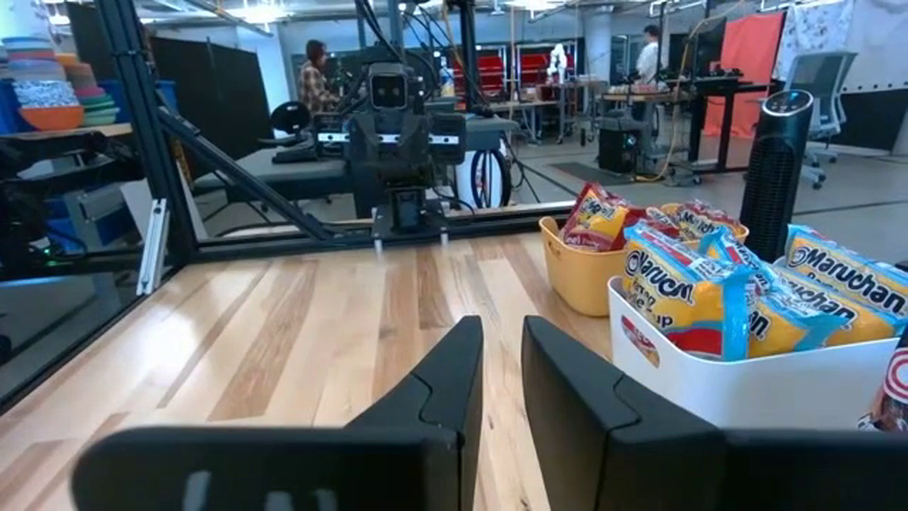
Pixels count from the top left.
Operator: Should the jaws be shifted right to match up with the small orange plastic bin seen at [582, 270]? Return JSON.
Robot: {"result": true}
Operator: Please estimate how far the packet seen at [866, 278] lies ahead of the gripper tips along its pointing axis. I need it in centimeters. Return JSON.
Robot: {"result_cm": 15.0}
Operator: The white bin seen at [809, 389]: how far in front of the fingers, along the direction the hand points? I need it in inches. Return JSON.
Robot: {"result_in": 5.0}
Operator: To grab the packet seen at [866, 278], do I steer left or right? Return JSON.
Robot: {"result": "right"}
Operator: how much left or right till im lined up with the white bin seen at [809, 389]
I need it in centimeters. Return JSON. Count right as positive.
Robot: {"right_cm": 19.6}
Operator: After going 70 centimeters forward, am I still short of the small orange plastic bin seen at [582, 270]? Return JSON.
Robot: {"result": false}
